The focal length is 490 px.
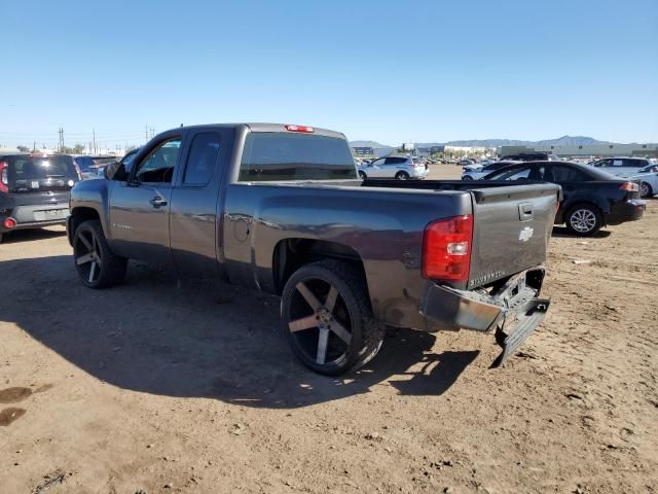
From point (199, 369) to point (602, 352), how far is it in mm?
3421

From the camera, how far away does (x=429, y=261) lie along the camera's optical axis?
305cm

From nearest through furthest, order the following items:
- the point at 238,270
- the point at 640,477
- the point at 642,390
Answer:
the point at 640,477
the point at 642,390
the point at 238,270

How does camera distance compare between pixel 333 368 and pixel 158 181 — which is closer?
pixel 333 368

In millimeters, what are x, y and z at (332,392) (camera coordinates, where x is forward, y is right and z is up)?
(3570, 26, -1059)

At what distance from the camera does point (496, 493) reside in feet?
8.22

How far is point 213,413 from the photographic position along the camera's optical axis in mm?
3305

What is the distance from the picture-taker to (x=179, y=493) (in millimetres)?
2525

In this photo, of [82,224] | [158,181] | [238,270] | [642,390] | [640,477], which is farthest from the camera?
[82,224]

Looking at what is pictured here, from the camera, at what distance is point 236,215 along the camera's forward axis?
417 cm

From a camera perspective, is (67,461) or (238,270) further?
(238,270)

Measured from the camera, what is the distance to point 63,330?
480 cm

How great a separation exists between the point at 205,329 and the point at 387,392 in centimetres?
207

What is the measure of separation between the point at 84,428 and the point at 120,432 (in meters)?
0.26

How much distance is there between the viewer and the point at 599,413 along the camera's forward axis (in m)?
3.28

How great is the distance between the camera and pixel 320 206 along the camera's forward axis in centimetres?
360

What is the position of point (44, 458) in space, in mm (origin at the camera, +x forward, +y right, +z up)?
(2834, -1642, -1221)

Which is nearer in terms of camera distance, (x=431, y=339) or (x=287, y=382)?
(x=287, y=382)

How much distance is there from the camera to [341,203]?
3480mm

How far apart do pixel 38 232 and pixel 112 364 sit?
849cm

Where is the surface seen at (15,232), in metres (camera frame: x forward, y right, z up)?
(10.98, -7.01, 0.33)

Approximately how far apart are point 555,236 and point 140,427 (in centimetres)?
962

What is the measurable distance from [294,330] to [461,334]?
1676 millimetres
